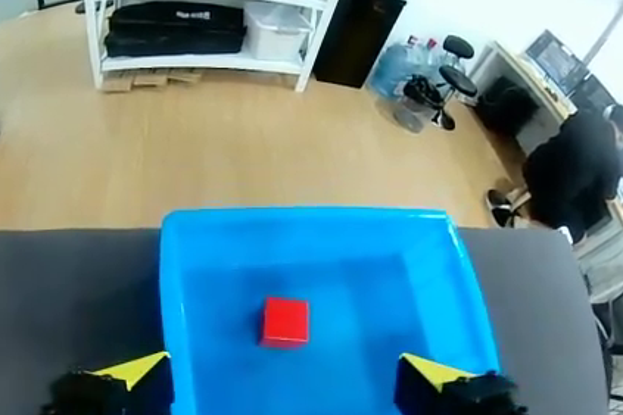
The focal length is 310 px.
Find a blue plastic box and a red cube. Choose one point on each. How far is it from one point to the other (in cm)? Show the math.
Blue plastic box: pixel (299, 222), depth ≈ 20.1 cm
Red cube: pixel (283, 320), depth ≈ 20.3 cm
Difference across the image ≈ 6.5 cm
Depth difference = 20.3 - 20.1 = 0.2 cm
Straight-line distance = √(difference across the image² + depth difference²) = √(6.5² + 0.2²) = 6.5 cm
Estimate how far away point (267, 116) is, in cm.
141.6
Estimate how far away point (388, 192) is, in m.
1.395
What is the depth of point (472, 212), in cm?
153.3
